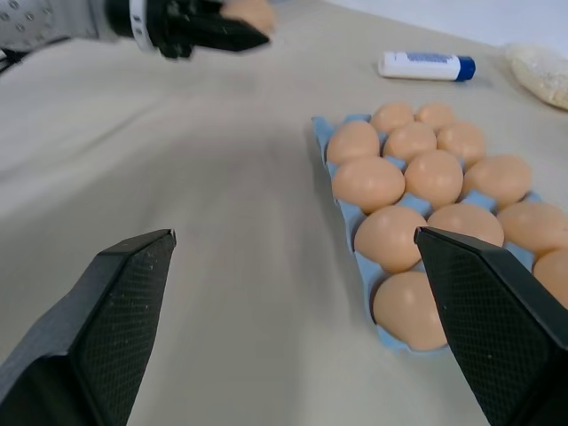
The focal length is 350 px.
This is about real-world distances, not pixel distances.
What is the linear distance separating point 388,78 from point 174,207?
0.372 m

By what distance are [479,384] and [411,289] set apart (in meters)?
0.120

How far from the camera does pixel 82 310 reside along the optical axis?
0.060m

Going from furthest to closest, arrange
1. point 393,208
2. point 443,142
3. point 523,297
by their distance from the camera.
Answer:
point 443,142 → point 393,208 → point 523,297

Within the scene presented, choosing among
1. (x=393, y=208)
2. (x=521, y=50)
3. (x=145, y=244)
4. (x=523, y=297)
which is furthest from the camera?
(x=521, y=50)

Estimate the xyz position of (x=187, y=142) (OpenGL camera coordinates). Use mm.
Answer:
(-93, 70, -355)

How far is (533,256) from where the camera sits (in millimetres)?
210

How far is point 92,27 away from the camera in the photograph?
0.892 ft

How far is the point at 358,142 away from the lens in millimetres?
280

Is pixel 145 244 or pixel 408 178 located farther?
pixel 408 178

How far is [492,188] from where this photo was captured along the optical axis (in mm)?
251

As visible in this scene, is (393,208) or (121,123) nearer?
(393,208)

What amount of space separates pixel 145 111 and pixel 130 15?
0.148m

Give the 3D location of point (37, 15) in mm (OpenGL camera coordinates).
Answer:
(-173, 141, -249)

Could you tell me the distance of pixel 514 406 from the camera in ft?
0.204

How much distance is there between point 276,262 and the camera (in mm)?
245

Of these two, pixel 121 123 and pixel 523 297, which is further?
pixel 121 123

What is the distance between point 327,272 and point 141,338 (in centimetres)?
17.7

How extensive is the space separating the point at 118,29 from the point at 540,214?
1.096 feet

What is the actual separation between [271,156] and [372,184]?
12.7cm

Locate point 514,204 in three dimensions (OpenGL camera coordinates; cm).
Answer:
(16.1, 0.4, -23.6)

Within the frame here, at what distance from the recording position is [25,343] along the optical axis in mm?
56

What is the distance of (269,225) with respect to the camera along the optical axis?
0.272 metres
